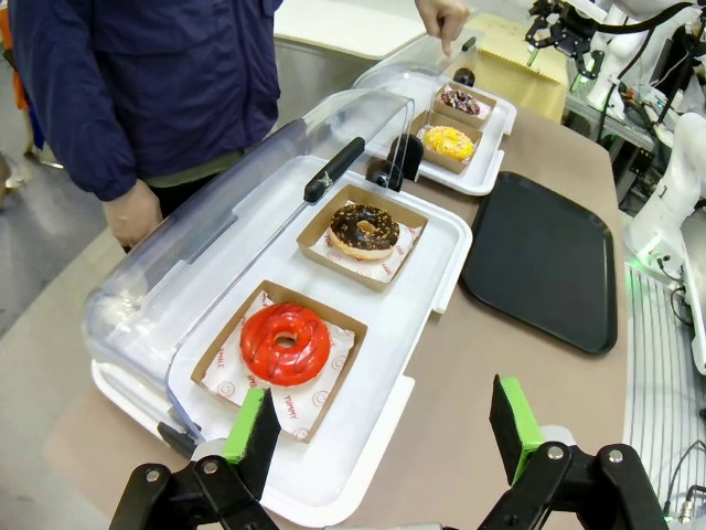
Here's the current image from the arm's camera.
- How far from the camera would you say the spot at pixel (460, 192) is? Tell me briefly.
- The range from the camera to the spot at pixel (460, 192) is 66.0 cm.
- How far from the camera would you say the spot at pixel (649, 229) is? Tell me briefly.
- The range from the camera to the spot at pixel (649, 229) is 80.8 cm.
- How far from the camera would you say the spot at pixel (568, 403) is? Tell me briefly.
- The range from the camera to the spot at pixel (568, 403) is 42.6 cm.
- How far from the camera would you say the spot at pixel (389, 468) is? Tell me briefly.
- The range from the camera to the spot at pixel (389, 468) is 35.9 cm.
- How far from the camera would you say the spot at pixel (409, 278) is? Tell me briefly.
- The range from the camera to the spot at pixel (409, 278) is 51.4 cm.
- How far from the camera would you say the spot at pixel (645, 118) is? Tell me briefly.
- The range from the camera to the spot at pixel (645, 118) is 172.2 cm.
